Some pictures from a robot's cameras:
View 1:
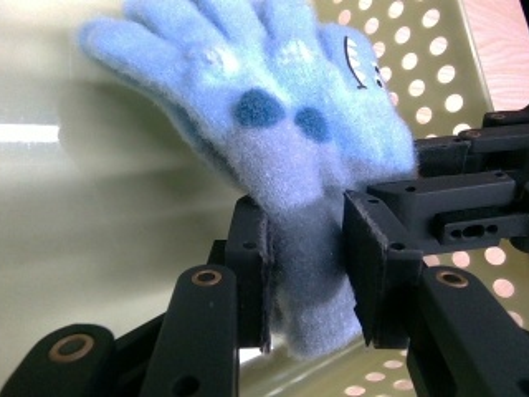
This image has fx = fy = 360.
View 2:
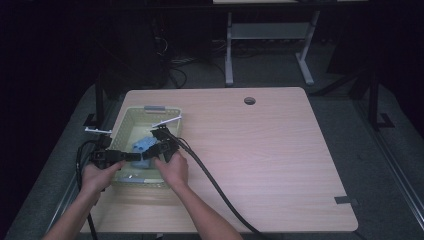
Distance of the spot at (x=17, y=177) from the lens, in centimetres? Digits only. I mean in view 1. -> 12.3
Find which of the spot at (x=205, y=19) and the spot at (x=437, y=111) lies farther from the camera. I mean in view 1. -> spot at (x=437, y=111)
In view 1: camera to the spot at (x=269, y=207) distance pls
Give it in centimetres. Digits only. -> 8.4
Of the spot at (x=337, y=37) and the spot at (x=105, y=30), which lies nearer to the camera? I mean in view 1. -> spot at (x=105, y=30)
